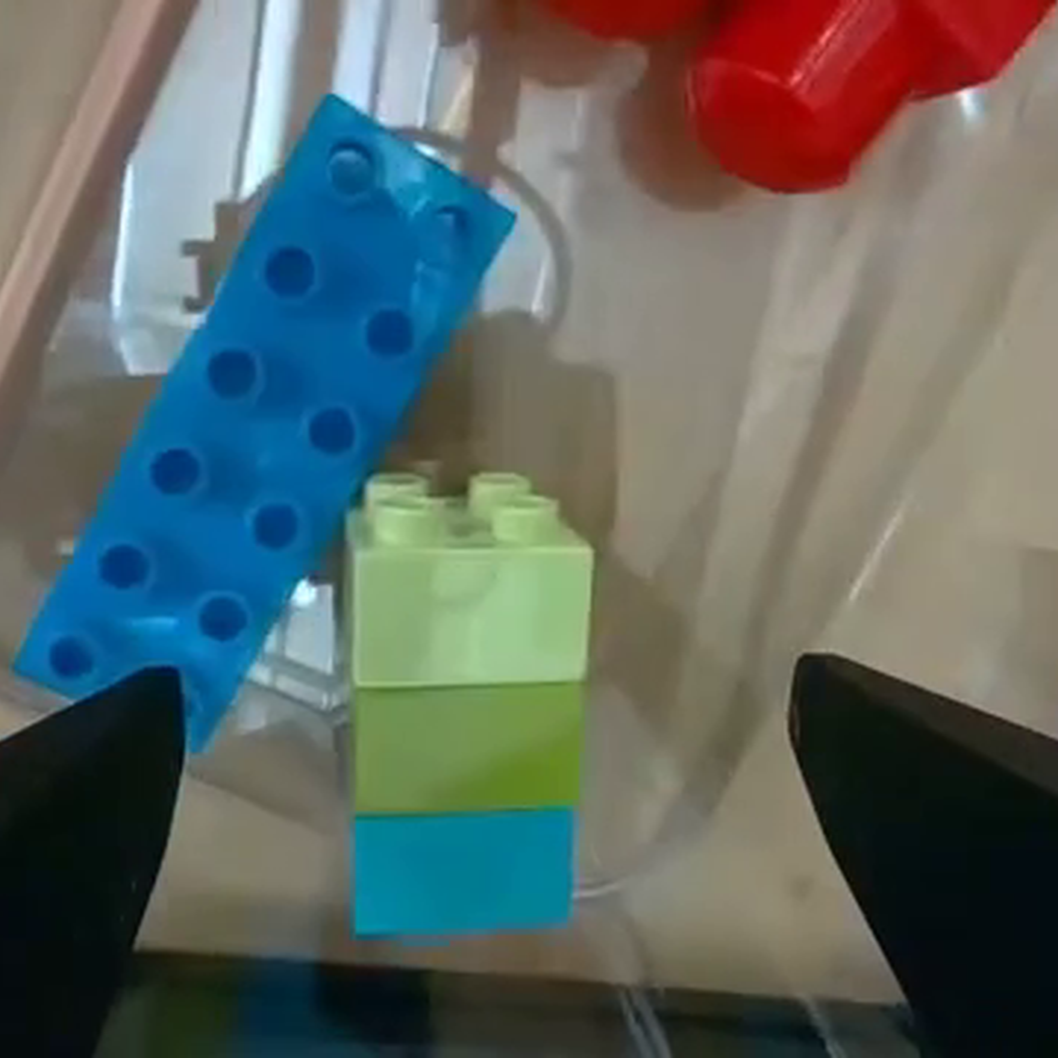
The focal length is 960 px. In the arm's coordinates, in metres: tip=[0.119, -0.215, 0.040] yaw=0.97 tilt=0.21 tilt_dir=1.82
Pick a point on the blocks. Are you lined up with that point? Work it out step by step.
Blocks: at (462, 703)
Where the gripper would land: (479, 675)
Error right in the picture ≈ -0.002 m
Error up in the picture ≈ -0.004 m
Picture right, in the arm's axes = (cos(yaw), sin(yaw)) = (cos(0.97), sin(0.97)) = (0.565, 0.825)
Picture up, in the arm's axes = (-sin(yaw), cos(yaw)) = (-0.825, 0.565)
Move = error right * picture right + error up * picture up = -0.002 * (0.565, 0.825) + (-0.004) * (-0.825, 0.565) = (0.002, -0.004) m
New position = tip + move = (0.119, -0.215) + (0.002, -0.004) = (0.121, -0.219) m
Length of the move = sqrt(0.002^2 + (-0.004)^2) = 0.004 m
Lined up (within 0.02 m)? 0.004 < 0.02, so yes
